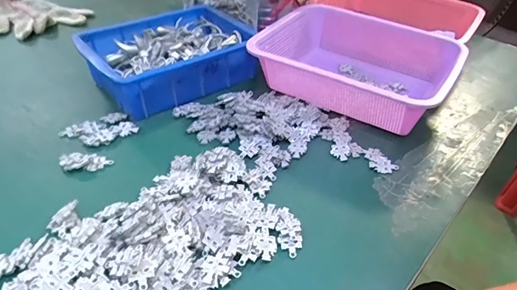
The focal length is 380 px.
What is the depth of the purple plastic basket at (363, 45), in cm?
63.4
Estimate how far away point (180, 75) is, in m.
0.58
